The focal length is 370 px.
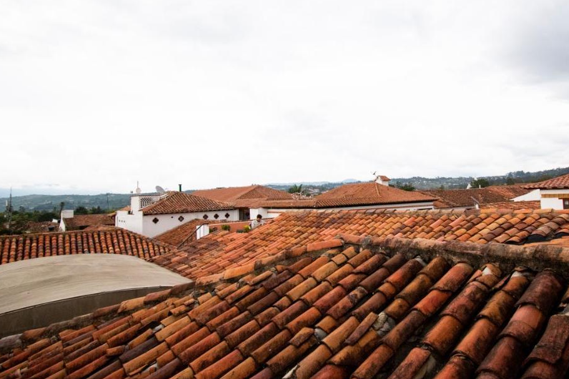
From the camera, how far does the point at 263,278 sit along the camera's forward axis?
4173mm

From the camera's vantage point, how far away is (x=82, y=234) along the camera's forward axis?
71.0ft

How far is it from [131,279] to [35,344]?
3022 millimetres

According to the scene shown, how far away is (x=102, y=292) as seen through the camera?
21.6 feet

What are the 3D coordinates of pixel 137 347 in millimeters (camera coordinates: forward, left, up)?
(3771, 1383, -1503)

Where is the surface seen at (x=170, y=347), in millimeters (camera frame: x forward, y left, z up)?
(3544, 1007, -1426)

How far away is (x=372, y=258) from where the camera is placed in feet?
12.4

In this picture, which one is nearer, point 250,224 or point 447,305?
point 447,305

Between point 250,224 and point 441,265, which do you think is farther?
point 250,224

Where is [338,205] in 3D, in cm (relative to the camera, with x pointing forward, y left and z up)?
(2451, -373, -103)

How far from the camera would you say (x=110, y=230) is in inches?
909

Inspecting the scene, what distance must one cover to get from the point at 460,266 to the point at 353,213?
8731 mm

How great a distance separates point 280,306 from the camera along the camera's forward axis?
3.50 meters

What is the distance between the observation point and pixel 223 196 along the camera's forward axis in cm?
5522

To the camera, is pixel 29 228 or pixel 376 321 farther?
pixel 29 228

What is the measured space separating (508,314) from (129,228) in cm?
3845

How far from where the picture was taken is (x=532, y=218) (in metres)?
7.12

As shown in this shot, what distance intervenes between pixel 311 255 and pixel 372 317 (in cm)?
169

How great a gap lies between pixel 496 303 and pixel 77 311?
6303 millimetres

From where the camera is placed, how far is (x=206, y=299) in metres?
4.30

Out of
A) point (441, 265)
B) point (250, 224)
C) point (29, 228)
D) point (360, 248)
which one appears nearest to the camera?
point (441, 265)

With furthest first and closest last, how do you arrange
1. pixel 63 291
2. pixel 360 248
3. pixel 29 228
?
pixel 29 228 → pixel 63 291 → pixel 360 248

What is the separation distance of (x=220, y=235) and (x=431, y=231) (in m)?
9.04
